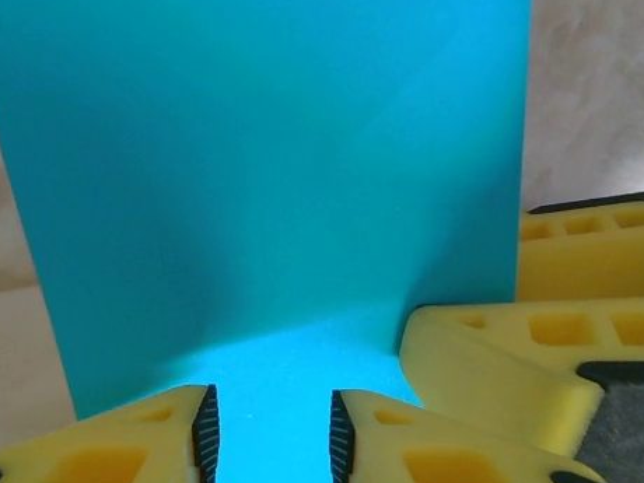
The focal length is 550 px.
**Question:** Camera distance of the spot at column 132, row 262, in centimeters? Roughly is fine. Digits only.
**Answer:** 9

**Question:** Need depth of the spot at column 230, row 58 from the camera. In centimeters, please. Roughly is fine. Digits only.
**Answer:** 8

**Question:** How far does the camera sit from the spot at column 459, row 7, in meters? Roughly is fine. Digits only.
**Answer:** 0.10

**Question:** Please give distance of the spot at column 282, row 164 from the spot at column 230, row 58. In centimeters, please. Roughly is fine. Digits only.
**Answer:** 2

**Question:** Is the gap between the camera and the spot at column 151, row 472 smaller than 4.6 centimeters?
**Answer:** No.

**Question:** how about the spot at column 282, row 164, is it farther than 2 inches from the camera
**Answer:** Yes.

